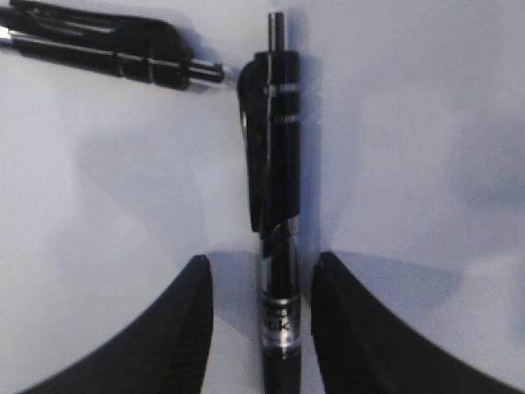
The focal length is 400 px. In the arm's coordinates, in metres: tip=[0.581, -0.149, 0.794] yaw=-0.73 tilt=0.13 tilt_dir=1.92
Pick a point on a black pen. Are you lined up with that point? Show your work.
Black pen: pixel (275, 247)
Where the gripper would land: (260, 265)
Gap right in the picture ~ 0.004 m
Gap up in the picture ~ 0.010 m
Picture right, in the arm's axes = (cos(yaw), sin(yaw)) = (cos(-0.73), sin(-0.73)) = (0.745, -0.667)
Picture up, in the arm's axes = (-sin(yaw), cos(yaw)) = (0.667, 0.745)
Move = gap right * picture right + gap up * picture up = 0.004 * (0.745, -0.667) + 0.010 * (0.667, 0.745) = (0.010, 0.005) m
Target = tip + move = (0.581, -0.149) + (0.010, 0.005) = (0.591, -0.144) m
Distance to move = sqrt(0.010**2 + 0.005**2) = 0.011 m
Lined up (within 0.02 m)? 0.011 < 0.02, so yes
